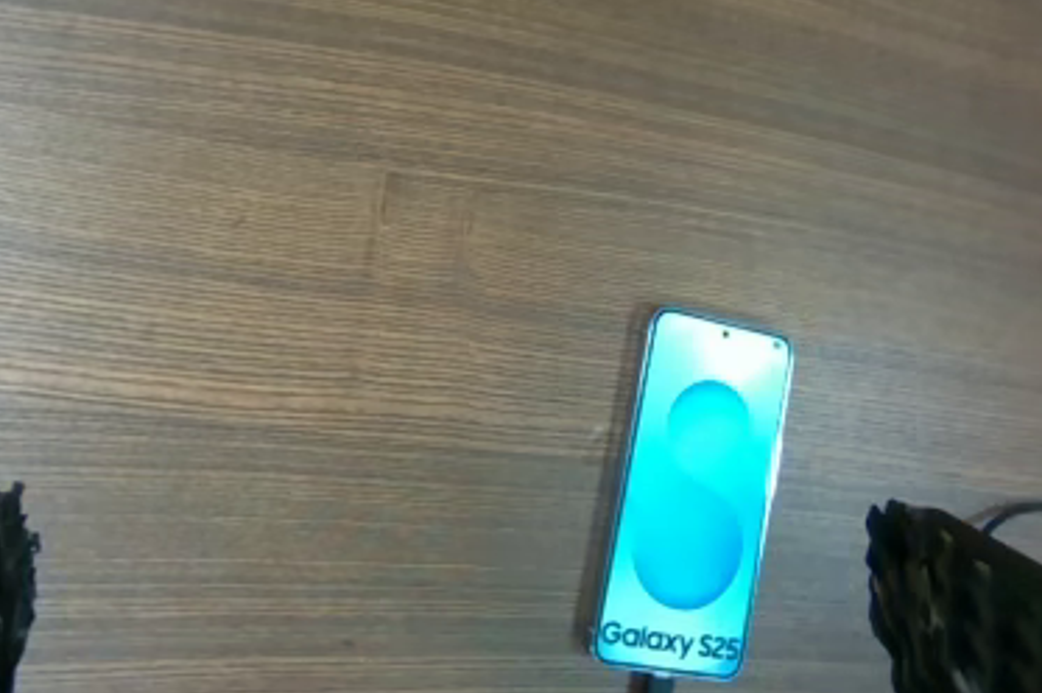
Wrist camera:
### Depth of the phone from the viewer?
I'd estimate 38.9 centimeters.

### How long is the phone from one end to the other?
My estimate is 14.7 centimeters.

